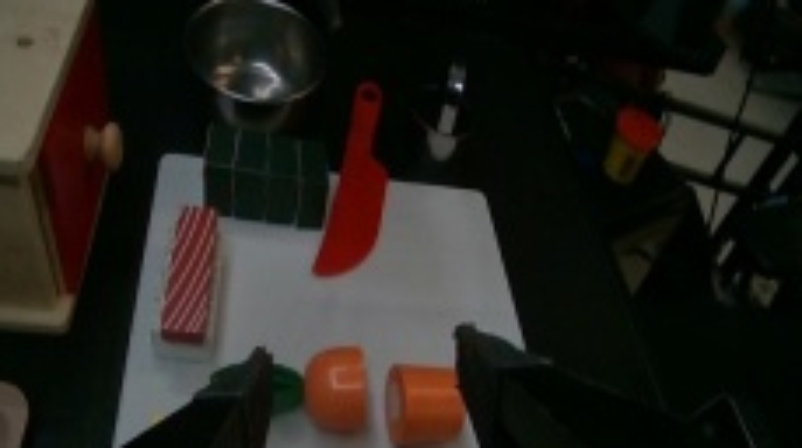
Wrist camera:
Operator: Hey, how wide's the red striped block at pixel (187, 309)? Report lengths in cm. Round it.
Robot: 3 centimetres.
Operator: Order the red striped block at pixel (187, 309) and the red knife at pixel (355, 215) by distance to the camera: which is closest?
Robot: The red striped block.
Operator: Work out how far the red striped block at pixel (187, 309) is from the red knife at pixel (355, 215). Report lengths in cm. Round it.
Robot: 16 centimetres.
